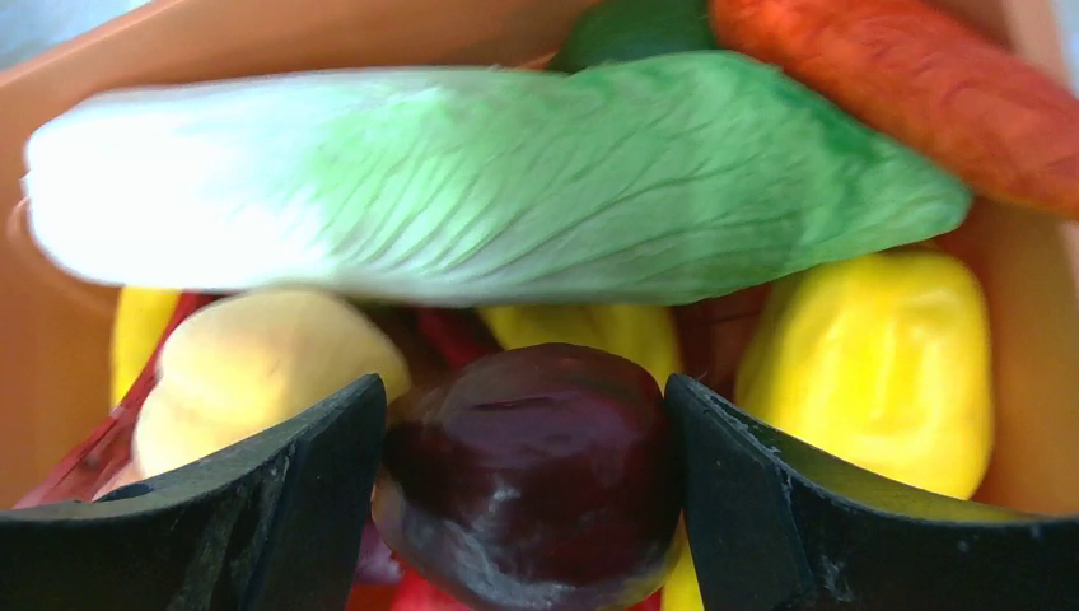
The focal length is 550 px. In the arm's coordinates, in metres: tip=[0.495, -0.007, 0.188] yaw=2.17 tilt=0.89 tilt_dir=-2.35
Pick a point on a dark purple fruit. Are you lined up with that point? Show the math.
Dark purple fruit: pixel (536, 470)
Where the gripper would land, going straight down: (525, 385)
Error right in the image ≈ 0.012 m
Error up in the image ≈ -0.012 m
Image right, in the arm's axes = (cos(yaw), sin(yaw)) = (cos(2.17), sin(2.17)) = (-0.564, 0.826)
Image up, in the arm's axes = (-sin(yaw), cos(yaw)) = (-0.826, -0.564)
Move = error right * image right + error up * image up = 0.012 * (-0.564, 0.826) + (-0.012) * (-0.826, -0.564) = (0.003, 0.017) m
Target = tip + move = (0.495, -0.007) + (0.003, 0.017) = (0.498, 0.010) m
Distance to move = sqrt(0.003^2 + 0.017^2) = 0.017 m
Lined up (within 0.02 m)? 0.017 < 0.02, so yes
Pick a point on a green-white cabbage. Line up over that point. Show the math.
Green-white cabbage: pixel (510, 177)
Where the gripper would land, going straight down: (525, 385)
Error right in the image ≈ -0.006 m
Error up in the image ≈ 0.057 m
Image right, in the arm's axes = (cos(yaw), sin(yaw)) = (cos(2.17), sin(2.17)) = (-0.564, 0.826)
Image up, in the arm's axes = (-sin(yaw), cos(yaw)) = (-0.826, -0.564)
Move = error right * image right + error up * image up = -0.006 * (-0.564, 0.826) + 0.057 * (-0.826, -0.564) = (-0.044, -0.037) m
Target = tip + move = (0.495, -0.007) + (-0.044, -0.037) = (0.451, -0.044) m
Distance to move = sqrt((-0.044)^2 + (-0.037)^2) = 0.057 m
Lined up to begin with (within 0.02 m)? 0.057 >= 0.02, so no
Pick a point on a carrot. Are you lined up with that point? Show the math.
Carrot: pixel (916, 89)
Where the gripper would land, going straight down: (525, 385)
Error right in the image ≈ 0.097 m
Error up in the image ≈ 0.074 m
Image right, in the arm's axes = (cos(yaw), sin(yaw)) = (cos(2.17), sin(2.17)) = (-0.564, 0.826)
Image up, in the arm's axes = (-sin(yaw), cos(yaw)) = (-0.826, -0.564)
Move = error right * image right + error up * image up = 0.097 * (-0.564, 0.826) + 0.074 * (-0.826, -0.564) = (-0.116, 0.038) m
Target = tip + move = (0.495, -0.007) + (-0.116, 0.038) = (0.379, 0.031) m
Distance to move = sqrt((-0.116)^2 + 0.038^2) = 0.122 m
Lined up (within 0.02 m)? 0.122 >= 0.02, so no
